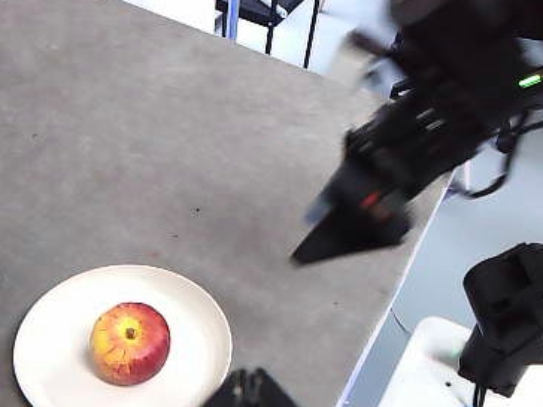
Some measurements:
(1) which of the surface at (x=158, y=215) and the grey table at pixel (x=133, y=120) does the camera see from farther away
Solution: the grey table at pixel (x=133, y=120)
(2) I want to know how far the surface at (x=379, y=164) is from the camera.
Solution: 44.8 cm
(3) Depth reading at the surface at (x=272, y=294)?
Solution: 72.1 cm
